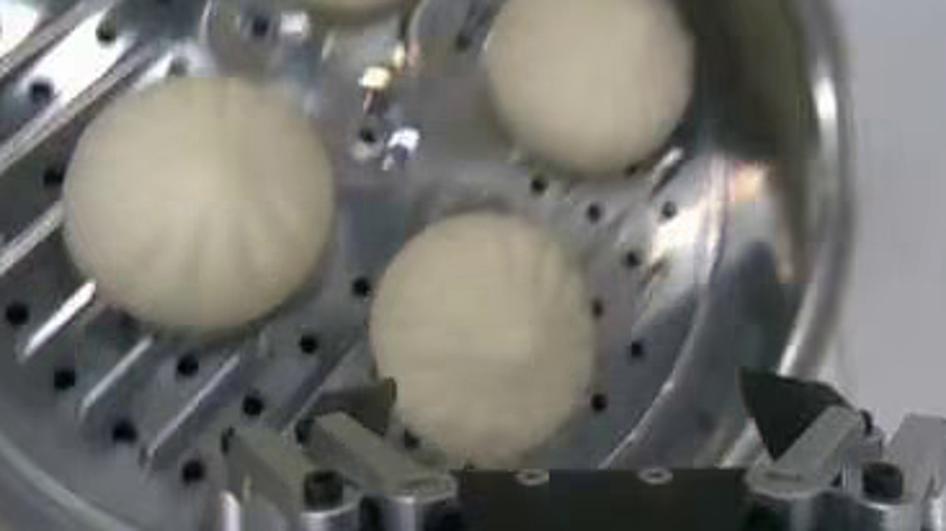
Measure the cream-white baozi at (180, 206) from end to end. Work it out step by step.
True size ≈ 7.2 cm
Edges: (65, 206), (333, 206)
Size in pixels = 333 - 65 = 268 px
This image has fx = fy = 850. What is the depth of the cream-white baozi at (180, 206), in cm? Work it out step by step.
Depth = focal length * true size / size in pixels = 850 * 7.2 / 268 = 22.8 cm
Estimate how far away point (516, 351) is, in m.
0.239
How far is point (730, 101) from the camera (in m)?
0.313
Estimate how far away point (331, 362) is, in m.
0.274
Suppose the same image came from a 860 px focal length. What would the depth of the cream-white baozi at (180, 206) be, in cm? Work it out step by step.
Depth = focal length * true size / size in pixels = 860 * 7.2 / 268 = 23.1 cm
